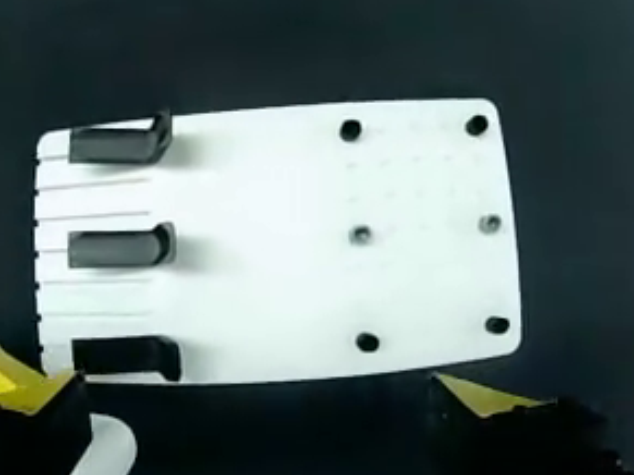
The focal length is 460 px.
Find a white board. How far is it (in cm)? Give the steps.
Pixel: (293, 175)
Endpoints: (265, 107), (283, 379)
Span in the image = sqrt((283 - 265)^2 + (379 - 107)^2) = 273 px
Actual span ≈ 15.9 cm
Distance from the camera = focal length * actual span / span in the image = 460 * 15.9 / 273 = 26.8 cm
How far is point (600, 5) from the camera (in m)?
0.273
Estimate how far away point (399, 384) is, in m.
0.250
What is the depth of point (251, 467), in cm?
24.9
